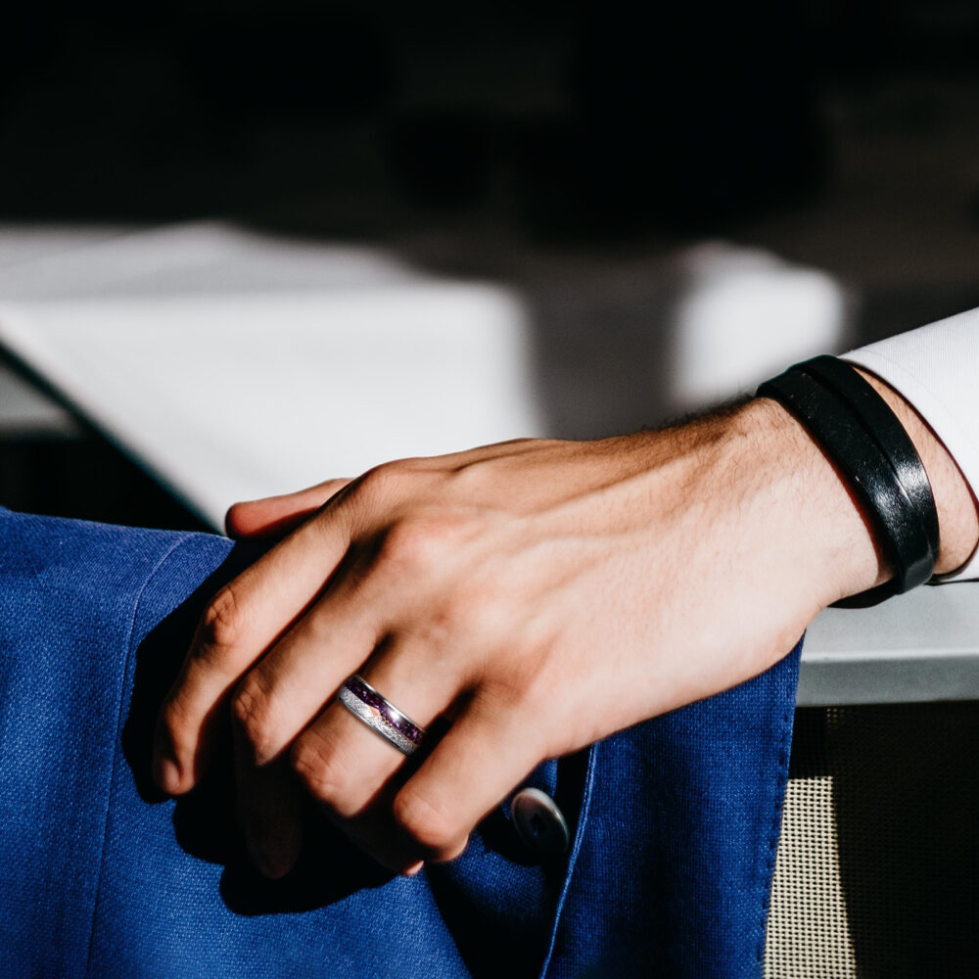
Along the viewing direction, how far away is the silver tungsten ring at (381, 715)?
Approximately 11.7 in.
Estimate how far from the lens the black leather bracelet at (867, 466) is.
Approximately 12.7 in.
please estimate depth for pixel (36, 815)
Approximately 12.3 in.
If you measured straight from the black leather bracelet at (867, 466) to pixel (36, 815) with a ruler, what would you get?
Approximately 8.7 in.
how far is it the silver tungsten ring at (381, 715) to pixel (589, 774)
Approximately 2.0 in.
How far away does pixel (584, 573) sit from the point where this was shot?
Approximately 12.3 in.
From the camera, how far is pixel (422, 731)?
Approximately 11.8 in.
